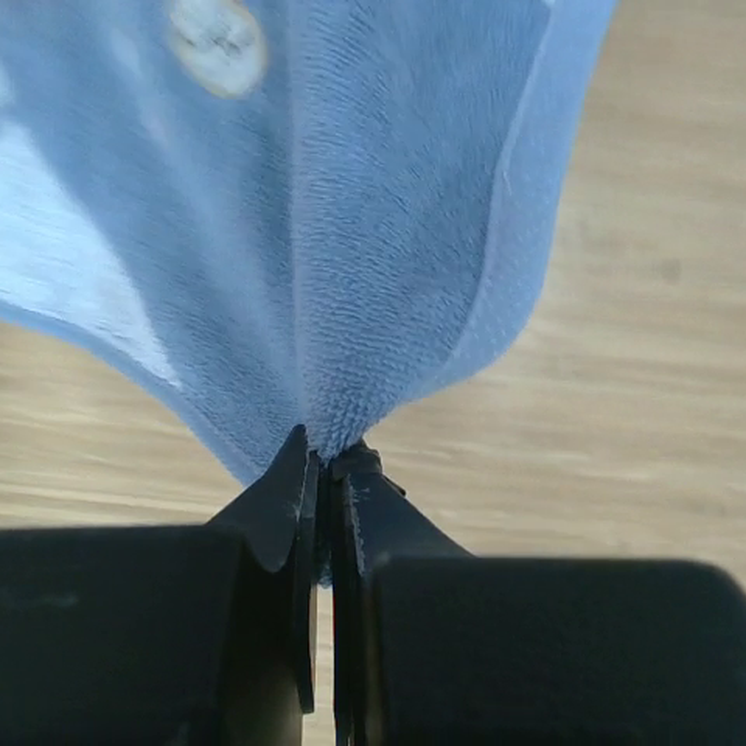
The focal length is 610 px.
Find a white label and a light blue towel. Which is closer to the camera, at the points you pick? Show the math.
White label: pixel (216, 38), depth ~ 16.7 cm
Light blue towel: pixel (369, 125), depth ~ 13.6 cm
Compare the depths: 13.6 < 16.7
Closer to the camera: light blue towel
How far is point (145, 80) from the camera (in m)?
0.172
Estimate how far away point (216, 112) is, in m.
0.170
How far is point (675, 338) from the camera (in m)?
0.218
